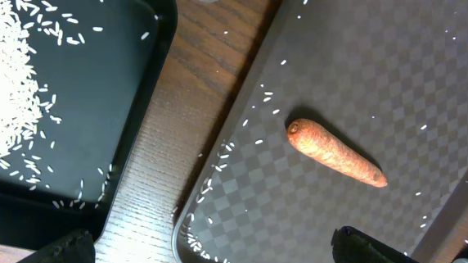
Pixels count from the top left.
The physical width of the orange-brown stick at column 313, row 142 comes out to 2 centimetres.
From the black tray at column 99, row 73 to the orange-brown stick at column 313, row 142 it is 17 centimetres.
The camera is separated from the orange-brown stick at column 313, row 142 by 21 centimetres.
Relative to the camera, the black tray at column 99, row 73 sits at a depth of 19 centimetres.
